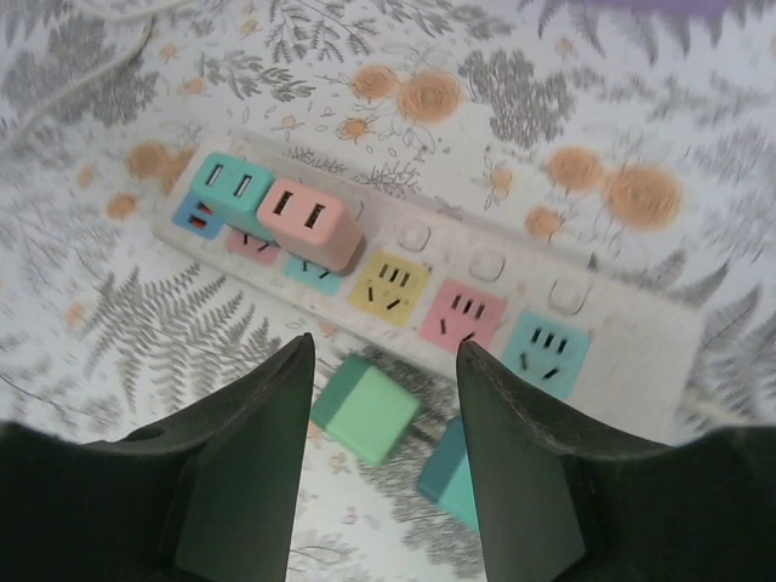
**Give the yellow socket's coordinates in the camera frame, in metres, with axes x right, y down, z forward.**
(-0.001, -0.002, 0.250)

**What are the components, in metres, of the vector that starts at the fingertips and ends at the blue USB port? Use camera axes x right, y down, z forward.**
(-0.116, -0.063, 0.137)

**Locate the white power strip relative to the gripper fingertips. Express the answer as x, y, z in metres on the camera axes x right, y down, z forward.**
(0.109, -0.004, 0.074)

